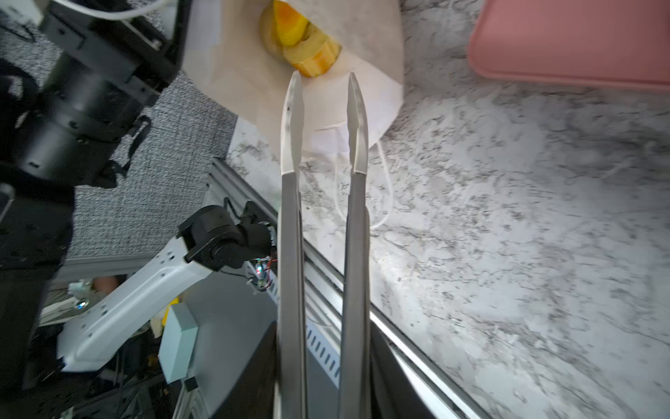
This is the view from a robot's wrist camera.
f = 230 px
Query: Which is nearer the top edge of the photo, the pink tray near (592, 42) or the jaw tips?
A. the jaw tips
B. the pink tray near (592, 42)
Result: B.
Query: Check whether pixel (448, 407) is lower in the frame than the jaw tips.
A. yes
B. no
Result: A.
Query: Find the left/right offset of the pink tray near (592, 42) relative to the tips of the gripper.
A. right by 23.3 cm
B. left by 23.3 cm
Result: A.
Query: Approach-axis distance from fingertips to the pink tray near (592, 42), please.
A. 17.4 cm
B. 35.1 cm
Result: A.
